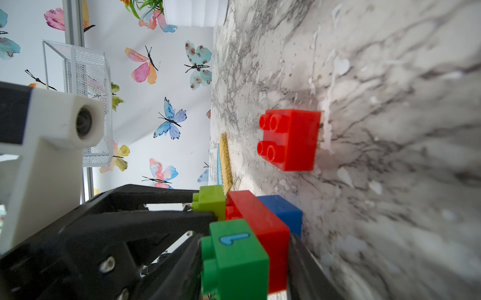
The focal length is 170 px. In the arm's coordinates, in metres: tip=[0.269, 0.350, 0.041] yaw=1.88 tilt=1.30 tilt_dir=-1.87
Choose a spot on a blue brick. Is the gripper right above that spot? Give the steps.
Blue brick: pixel (288, 213)
Spot straight below the gripper: (242, 244)
Gap right in the image ≈ 0.002 m
Gap up in the image ≈ 0.015 m
Image right, in the arm's axes = (cos(yaw), sin(yaw)) = (cos(1.88), sin(1.88)) = (-0.304, 0.953)
Image up, in the arm's axes = (-sin(yaw), cos(yaw)) = (-0.953, -0.304)
Move = gap right × image right + gap up × image up = 0.002 × (-0.304, 0.953) + 0.015 × (-0.953, -0.304) = (-0.015, -0.003) m
Target = tip + move = (0.269, 0.350) + (-0.015, -0.003) = (0.254, 0.347) m
Distance to move = √((-0.015)² + (-0.003)²) = 0.015 m
Lined up (within 0.02 m)? 0.015 < 0.02, so yes
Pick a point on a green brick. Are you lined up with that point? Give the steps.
Green brick: pixel (234, 276)
Spot straight below the gripper: (242, 244)
Gap right in the image ≈ 0.033 m, ignoring height (the point only appears left of the landing spot because of the viewpoint)
Gap up in the image ≈ 0.003 m
Image right, in the arm's axes = (cos(yaw), sin(yaw)) = (cos(1.88), sin(1.88)) = (-0.304, 0.953)
Image up, in the arm's axes = (-sin(yaw), cos(yaw)) = (-0.953, -0.304)
Move = gap right × image right + gap up × image up = 0.033 × (-0.304, 0.953) + 0.003 × (-0.953, -0.304) = (-0.013, 0.031) m
Target = tip + move = (0.269, 0.350) + (-0.013, 0.031) = (0.256, 0.381) m
Distance to move = √((-0.013)² + 0.031²) = 0.034 m
Lined up (within 0.02 m)? 0.034 ≥ 0.02, so no
